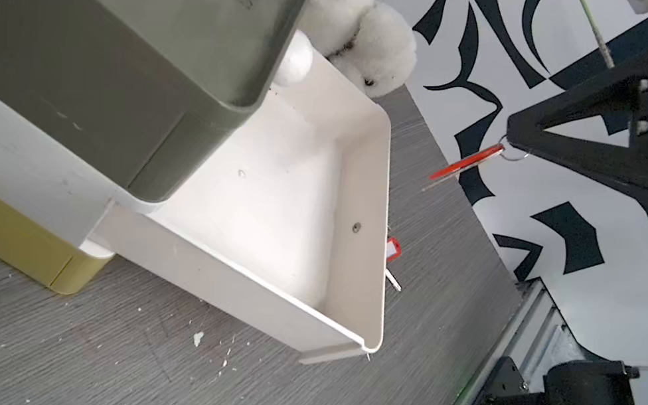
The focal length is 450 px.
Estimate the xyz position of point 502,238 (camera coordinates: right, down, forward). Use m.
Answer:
(0.298, 0.057, 0.808)

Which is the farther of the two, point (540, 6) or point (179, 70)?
point (540, 6)

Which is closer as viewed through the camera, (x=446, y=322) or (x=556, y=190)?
(x=446, y=322)

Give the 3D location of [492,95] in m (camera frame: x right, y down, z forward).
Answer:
(0.264, -0.163, 0.758)

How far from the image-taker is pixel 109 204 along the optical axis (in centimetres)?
18.9

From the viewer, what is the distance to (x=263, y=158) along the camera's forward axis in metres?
0.342

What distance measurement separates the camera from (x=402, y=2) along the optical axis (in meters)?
0.805

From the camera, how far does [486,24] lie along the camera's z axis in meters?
0.737

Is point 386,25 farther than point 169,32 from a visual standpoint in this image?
Yes

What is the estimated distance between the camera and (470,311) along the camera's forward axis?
0.615 m

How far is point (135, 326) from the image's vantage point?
30.0cm

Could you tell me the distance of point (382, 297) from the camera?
0.301 m

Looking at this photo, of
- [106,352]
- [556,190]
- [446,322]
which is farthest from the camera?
[556,190]

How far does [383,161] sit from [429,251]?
26.1 cm

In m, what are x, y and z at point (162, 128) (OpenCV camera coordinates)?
(-0.057, -0.025, 0.150)

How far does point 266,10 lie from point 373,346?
193 mm

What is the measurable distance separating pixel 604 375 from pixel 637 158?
0.291m

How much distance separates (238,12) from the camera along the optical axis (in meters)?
0.169

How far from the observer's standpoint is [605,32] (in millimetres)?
655

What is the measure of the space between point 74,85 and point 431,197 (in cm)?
57.1

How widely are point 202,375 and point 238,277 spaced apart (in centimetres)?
13.5

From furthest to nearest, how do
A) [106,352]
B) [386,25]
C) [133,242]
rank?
[386,25] > [106,352] > [133,242]

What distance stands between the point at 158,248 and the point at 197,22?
0.111m
